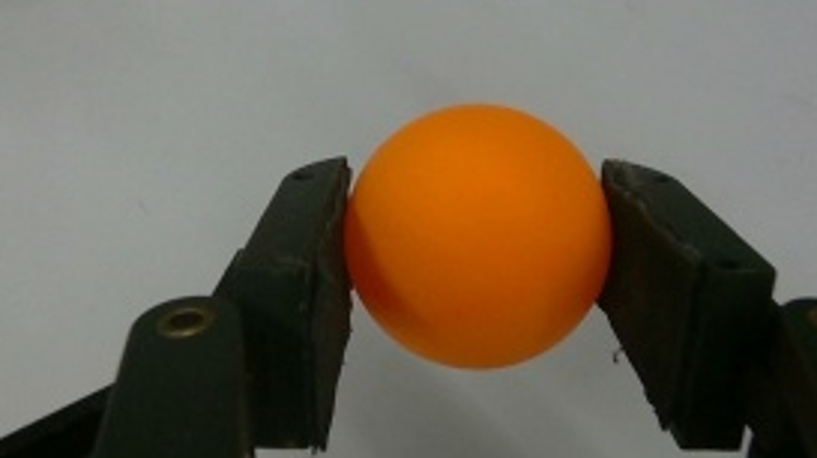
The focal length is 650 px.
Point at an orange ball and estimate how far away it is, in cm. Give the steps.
Position in the image: (477, 237)
Edges: (477, 106), (477, 366)
Apparent span = 366 - 106 = 260 px
True span ~ 3.4 cm
Depth = focal length * true span / apparent span = 650 * 3.4 / 260 = 8.5 cm
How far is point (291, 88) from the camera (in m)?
0.19
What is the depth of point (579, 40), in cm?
20.3
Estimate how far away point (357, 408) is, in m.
0.15
